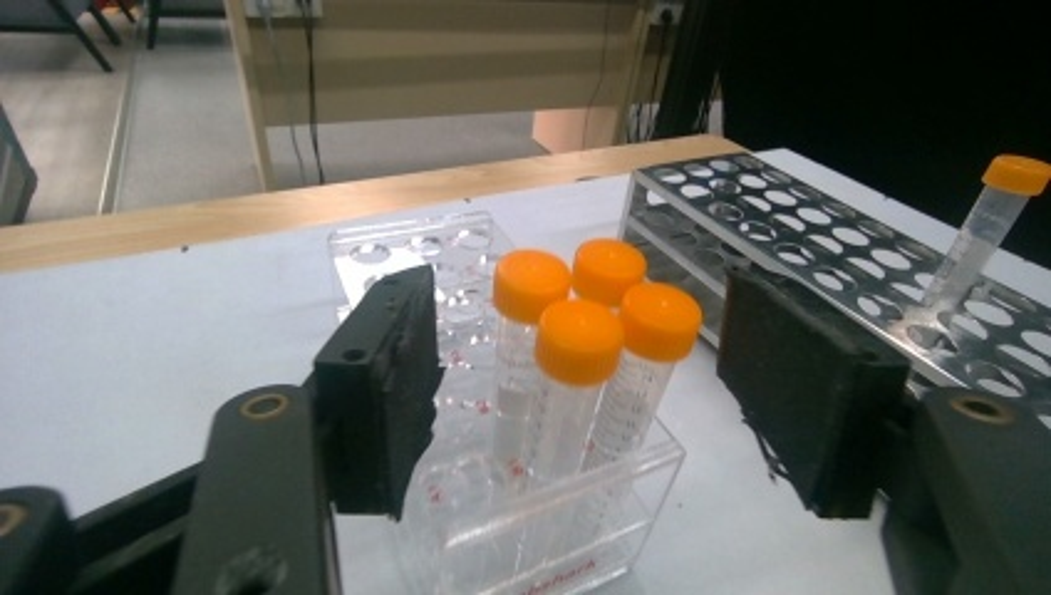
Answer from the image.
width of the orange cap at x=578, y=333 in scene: 2 cm.
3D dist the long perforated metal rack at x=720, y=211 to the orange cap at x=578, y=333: 20 cm.
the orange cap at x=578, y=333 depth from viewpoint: 13 cm.
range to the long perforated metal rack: 29 cm.
